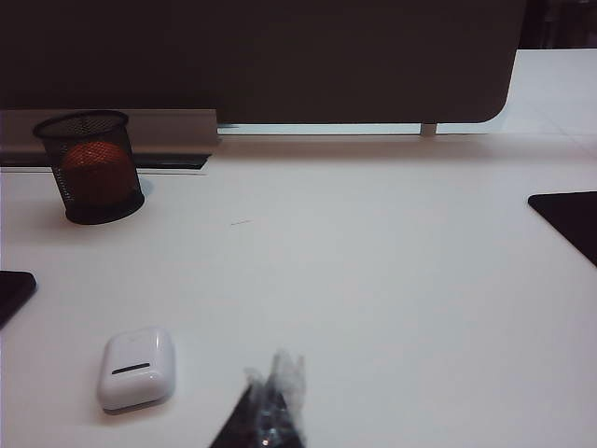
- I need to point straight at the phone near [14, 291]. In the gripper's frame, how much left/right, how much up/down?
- 23.0 cm to the left / 14.7 cm down
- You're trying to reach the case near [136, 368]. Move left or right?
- left
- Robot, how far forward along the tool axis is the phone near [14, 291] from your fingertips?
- 19.9 cm
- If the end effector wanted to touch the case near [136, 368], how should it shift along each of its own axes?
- 9.5 cm to the left / 13.0 cm down / 11.1 cm forward
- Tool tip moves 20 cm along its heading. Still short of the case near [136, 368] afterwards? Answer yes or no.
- no
